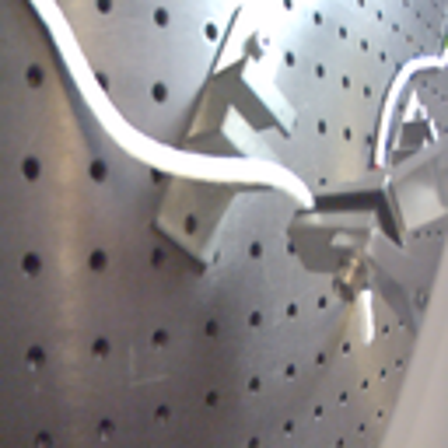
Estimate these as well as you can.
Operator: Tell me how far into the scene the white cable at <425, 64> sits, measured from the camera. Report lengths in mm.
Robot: 253 mm
